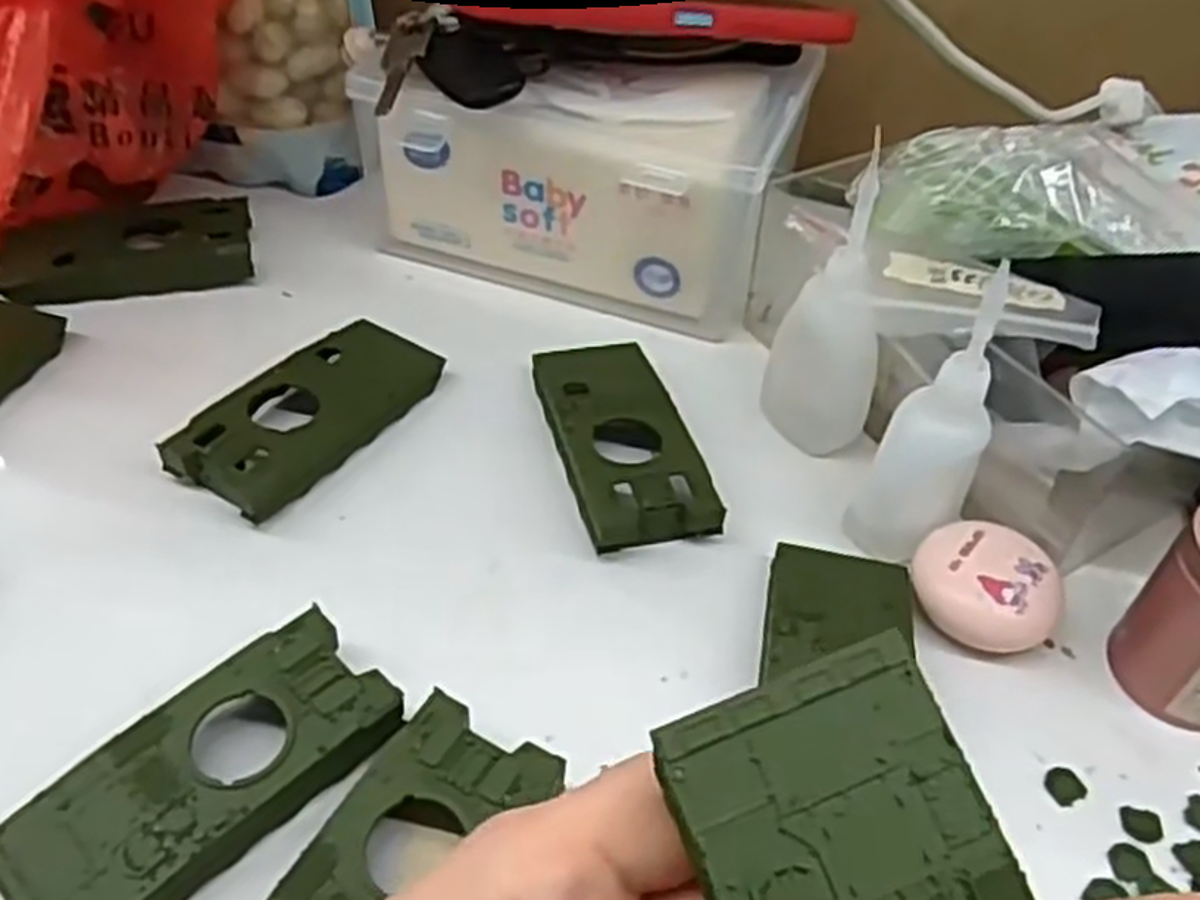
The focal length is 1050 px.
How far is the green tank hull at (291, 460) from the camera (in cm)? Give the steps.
Edges: (208, 489), (407, 339)
True size ≈ 9.5 cm
Apparent size = √((407 - 208)² + (489 - 339)²) = 249 px
Distance = focal length × true size / apparent size = 1050 × 9.5 / 249 = 40.1 cm
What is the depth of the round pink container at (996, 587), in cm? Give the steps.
Edges: (912, 586), (1062, 586)
True size ≈ 5.0 cm
Apparent size = 1062 - 912 = 150 px
Distance = focal length × true size / apparent size = 1050 × 5.0 / 150 = 35.0 cm
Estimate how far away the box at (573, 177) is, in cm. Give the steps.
Edges: (378, 162), (798, 147)
True size ≈ 18.8 cm
Apparent size = √((798 - 378)² + (162 - 147)²) = 420 px
Distance = focal length × true size / apparent size = 1050 × 18.8 / 420 = 47.0 cm
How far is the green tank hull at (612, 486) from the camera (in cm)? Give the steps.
Edges: (591, 346), (666, 541)
True size ≈ 7.9 cm
Apparent size = √((666 - 591)² + (541 - 346)²) = 209 px
Distance = focal length × true size / apparent size = 1050 × 7.9 / 209 = 39.7 cm
